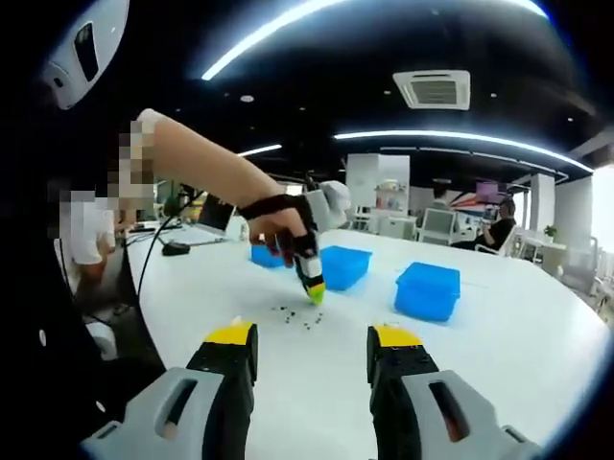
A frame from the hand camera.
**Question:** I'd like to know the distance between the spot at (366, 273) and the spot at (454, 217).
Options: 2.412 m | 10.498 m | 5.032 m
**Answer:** 2.412 m

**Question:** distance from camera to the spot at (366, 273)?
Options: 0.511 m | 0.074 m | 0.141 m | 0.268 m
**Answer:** 0.511 m

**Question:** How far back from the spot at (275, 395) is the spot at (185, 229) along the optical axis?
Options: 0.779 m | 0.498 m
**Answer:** 0.779 m

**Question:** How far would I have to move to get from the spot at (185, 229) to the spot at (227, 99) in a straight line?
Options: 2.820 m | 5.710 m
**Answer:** 2.820 m

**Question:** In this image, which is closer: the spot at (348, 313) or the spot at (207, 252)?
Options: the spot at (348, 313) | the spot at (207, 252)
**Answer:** the spot at (348, 313)

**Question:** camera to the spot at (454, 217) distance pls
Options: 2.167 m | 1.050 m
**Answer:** 2.167 m

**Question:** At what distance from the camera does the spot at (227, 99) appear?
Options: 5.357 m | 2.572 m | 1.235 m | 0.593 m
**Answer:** 2.572 m

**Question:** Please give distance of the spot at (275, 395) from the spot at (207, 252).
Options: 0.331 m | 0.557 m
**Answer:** 0.557 m

